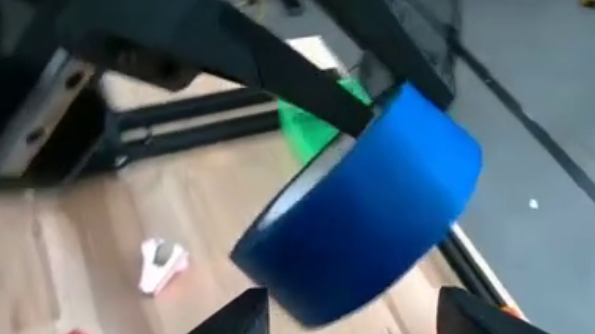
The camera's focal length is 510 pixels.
I can touch the blue tape roll at <371, 204> with my fingertips by moving 0.1 centimeters to the right, 2.5 centimeters up and 0.4 centimeters back.
